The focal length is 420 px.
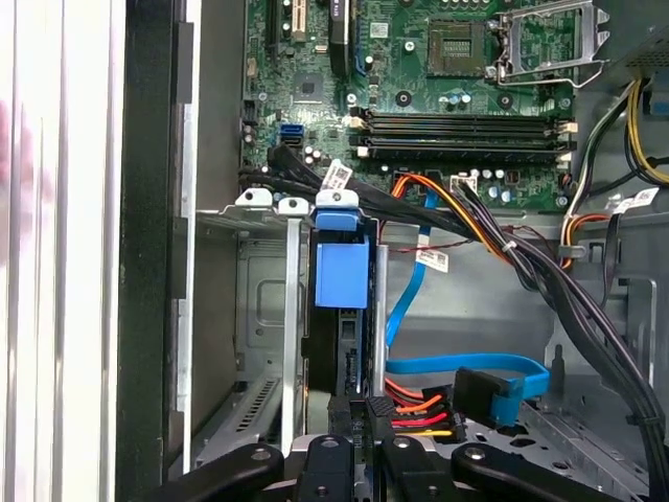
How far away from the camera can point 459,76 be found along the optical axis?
0.306 meters

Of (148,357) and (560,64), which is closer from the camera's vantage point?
(148,357)

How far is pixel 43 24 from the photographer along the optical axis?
0.339 m

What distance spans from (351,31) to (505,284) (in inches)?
8.44

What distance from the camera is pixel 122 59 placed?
156 millimetres

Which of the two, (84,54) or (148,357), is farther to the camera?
(84,54)

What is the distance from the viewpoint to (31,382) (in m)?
0.339

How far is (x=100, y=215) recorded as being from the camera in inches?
13.26

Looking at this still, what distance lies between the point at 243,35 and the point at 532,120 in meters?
0.223

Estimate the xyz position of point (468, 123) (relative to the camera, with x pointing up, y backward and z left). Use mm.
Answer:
(95, -297, -98)

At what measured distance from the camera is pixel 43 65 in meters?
0.339

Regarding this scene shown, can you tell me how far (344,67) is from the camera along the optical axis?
0.271 metres

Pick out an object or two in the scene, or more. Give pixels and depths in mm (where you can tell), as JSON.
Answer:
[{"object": "blue data cable", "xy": [459, 365]}, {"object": "grey drive cage", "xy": [261, 304], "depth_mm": 324}, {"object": "disk", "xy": [342, 277], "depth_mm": 169}, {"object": "motherboard", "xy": [459, 114], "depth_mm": 300}]

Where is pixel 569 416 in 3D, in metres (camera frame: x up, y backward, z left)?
(-0.116, -0.297, -0.172)

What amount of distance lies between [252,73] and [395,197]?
14.7cm

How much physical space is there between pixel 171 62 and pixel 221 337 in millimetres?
173

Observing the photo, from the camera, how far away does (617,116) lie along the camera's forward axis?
0.961 feet
